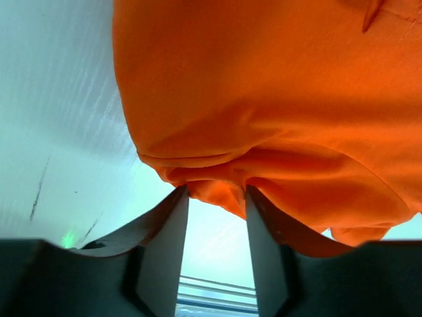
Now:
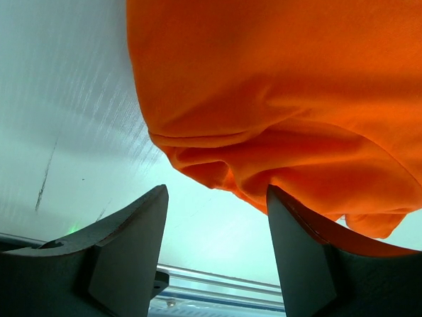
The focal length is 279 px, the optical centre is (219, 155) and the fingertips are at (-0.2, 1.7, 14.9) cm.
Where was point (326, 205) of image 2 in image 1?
[310, 218]
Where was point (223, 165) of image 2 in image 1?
[210, 182]
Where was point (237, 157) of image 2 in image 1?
[224, 175]
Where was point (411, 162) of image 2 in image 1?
[393, 179]
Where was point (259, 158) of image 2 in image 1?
[245, 176]
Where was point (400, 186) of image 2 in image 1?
[382, 201]
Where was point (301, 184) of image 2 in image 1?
[286, 199]
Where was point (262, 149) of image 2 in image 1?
[247, 168]
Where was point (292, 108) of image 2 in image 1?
[275, 130]
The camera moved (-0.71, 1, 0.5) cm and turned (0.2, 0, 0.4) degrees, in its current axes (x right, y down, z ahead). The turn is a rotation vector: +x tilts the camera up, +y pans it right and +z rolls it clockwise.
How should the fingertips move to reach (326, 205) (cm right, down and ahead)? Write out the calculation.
Same point in image 1: (310, 218)
Lens distortion: small
Corrected for the turn = (310, 218) rotated by (-0.2, 0, -0.4) degrees = (311, 218)
Shift in x = 311 - 326 = -15 px
Pixels from centre = 311 - 219 = 92 px
Depth = (focal length * move right - pixels from centre * move ahead) / shift = (279 * (-0.71) - 92 * 0.5) / (-15) = (-198.09 - 46) / (-15) = -244.09 / (-15) = 16.3 cm
Right of the camera = (x - centre x) * depth / focal length = (326 - 219) * 16.3 / 279 = 6.3 cm
Down from the camera = (y - centre y) * depth / focal length = (205 - 155) * 16.3 / 279 = 2.9 cm
From the fingertips = (right, down, depth) - fingertips = (6.3, 2.9, 16.3) - (-0.2, 1.7, 14.9) = (6.5, 1.2, 1.4) cm
Between the fingers? no
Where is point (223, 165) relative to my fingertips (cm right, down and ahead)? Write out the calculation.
Same point in image 1: (210, 182)
Lens distortion: small
Corrected for the turn = (210, 182) rotated by (-0.2, 0, -0.4) degrees = (210, 183)
Shift in y = 183 - 165 = 18 px
Pixels from centre = 183 - 155 = 28 px
Depth = (focal length * move down - pixels from centre * move ahead) / shift = (279 * 1 - 28 * 0.5) / 18 = (279 - 14) / 18 = 265 / 18 = 14.7 cm
Right of the camera = (x - centre x) * depth / focal length = (223 - 219) * 14.7 / 279 = 0.2 cm
Down from the camera = (y - centre y) * depth / focal length = (165 - 155) * 14.7 / 279 = 0.5 cm
From the fingertips = (right, down, depth) - fingertips = (0.2, 0.5, 14.7) - (-0.2, 1.7, 14.9) = (0.4, -1.2, -0.2) cm
Between the fingers? maybe
